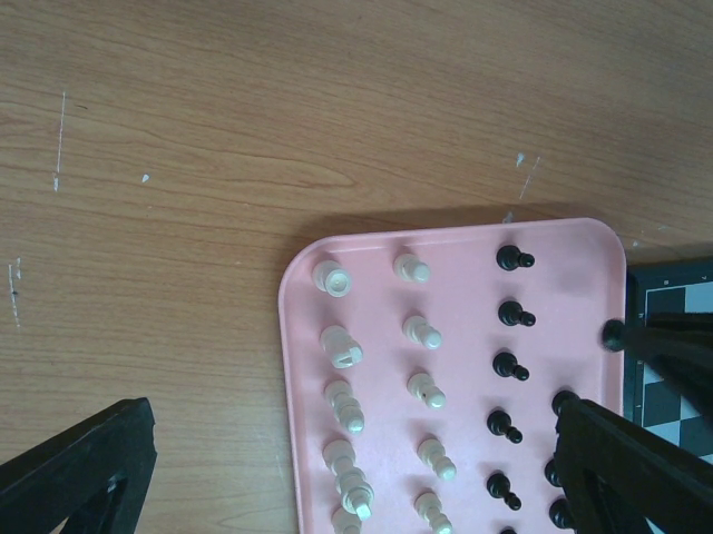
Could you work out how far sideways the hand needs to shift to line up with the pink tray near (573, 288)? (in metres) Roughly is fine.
Right 0.14 m.
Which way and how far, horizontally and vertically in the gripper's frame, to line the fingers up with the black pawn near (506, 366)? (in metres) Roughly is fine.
Right 0.09 m; down 0.10 m.
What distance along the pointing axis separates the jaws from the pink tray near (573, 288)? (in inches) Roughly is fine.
7 in.
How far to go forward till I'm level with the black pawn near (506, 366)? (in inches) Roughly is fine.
6 in.
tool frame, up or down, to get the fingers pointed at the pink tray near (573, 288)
Down.
